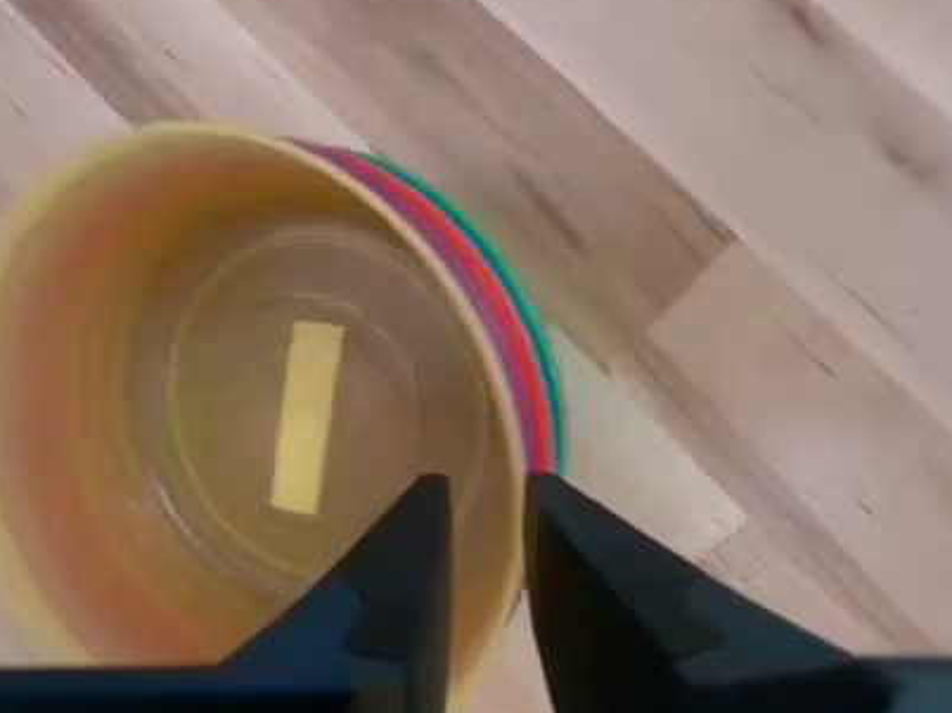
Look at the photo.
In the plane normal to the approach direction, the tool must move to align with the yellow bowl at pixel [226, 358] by 5 cm to the left and 0 cm up.
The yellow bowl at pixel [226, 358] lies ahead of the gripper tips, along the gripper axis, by 5 cm.
